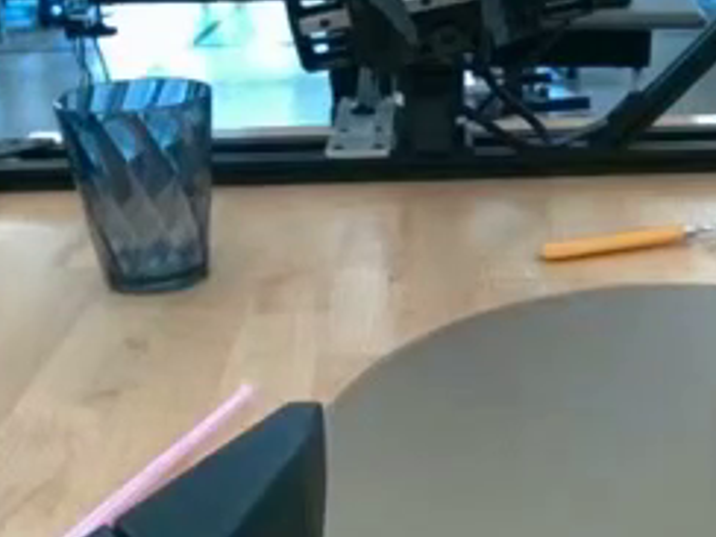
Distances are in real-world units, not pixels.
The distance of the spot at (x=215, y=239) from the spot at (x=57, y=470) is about 263 millimeters.
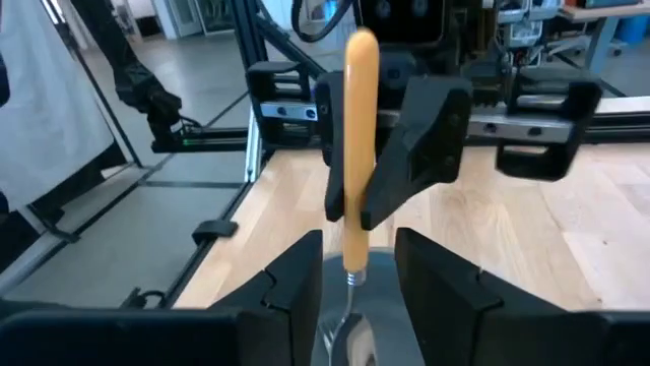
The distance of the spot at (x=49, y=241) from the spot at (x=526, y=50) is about 3272 millimeters.
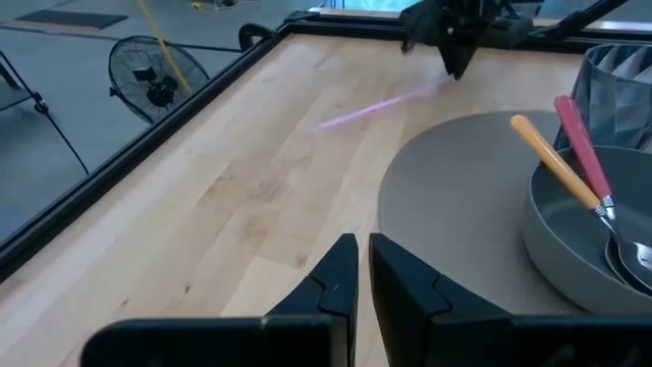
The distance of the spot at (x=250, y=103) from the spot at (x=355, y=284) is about 478 millimeters.
